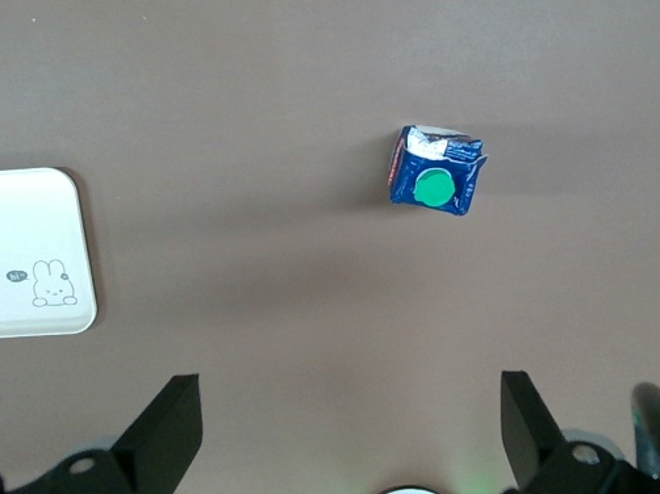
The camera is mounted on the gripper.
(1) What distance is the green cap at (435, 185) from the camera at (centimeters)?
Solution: 42.5cm
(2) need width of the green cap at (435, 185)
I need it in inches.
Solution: 1.3in
